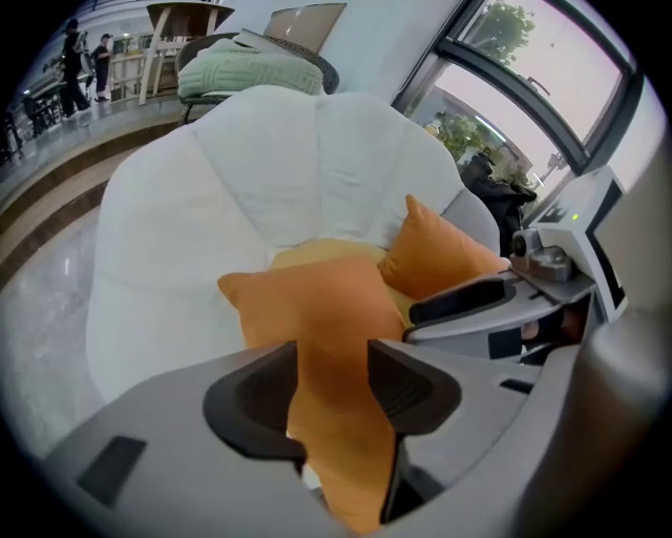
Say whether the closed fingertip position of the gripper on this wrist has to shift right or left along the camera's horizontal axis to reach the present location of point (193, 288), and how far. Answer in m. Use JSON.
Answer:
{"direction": "left", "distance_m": 0.172}

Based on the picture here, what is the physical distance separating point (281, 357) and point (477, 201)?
579 millimetres

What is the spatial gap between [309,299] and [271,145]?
10.47 inches

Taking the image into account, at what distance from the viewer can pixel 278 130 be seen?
222 mm

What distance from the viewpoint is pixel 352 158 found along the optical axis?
0.305m

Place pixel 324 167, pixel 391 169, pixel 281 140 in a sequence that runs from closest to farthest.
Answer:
pixel 281 140, pixel 324 167, pixel 391 169

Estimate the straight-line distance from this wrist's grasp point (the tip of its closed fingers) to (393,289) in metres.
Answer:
0.250

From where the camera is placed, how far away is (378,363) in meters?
0.099

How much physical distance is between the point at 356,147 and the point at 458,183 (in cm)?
32.2

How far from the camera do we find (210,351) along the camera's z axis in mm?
149

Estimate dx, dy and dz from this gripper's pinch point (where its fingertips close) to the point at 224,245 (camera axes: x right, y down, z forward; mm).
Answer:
(-161, -82, 84)

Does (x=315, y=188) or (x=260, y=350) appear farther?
(x=315, y=188)

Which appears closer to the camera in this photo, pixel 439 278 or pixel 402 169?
pixel 439 278

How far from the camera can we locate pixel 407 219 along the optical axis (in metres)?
0.277

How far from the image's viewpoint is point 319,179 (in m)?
0.313

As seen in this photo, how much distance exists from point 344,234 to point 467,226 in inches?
13.84

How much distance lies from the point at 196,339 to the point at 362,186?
1.330 ft

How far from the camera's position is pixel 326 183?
0.322 m

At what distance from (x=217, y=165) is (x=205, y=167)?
2.1 centimetres

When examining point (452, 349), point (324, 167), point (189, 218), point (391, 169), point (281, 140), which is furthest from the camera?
point (391, 169)

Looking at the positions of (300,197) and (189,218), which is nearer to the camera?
(189,218)

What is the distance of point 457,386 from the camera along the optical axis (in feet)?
0.145

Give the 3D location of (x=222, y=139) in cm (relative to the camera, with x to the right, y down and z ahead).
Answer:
(-17.5, -19.8, 17.7)

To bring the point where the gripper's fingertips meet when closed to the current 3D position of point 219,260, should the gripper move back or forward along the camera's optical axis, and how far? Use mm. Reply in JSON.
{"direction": "forward", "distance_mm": 75}

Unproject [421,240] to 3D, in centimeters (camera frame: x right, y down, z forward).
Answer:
(15.0, -4.5, 25.2)

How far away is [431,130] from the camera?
1.477ft

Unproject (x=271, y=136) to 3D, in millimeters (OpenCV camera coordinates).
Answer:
(-108, -224, 218)
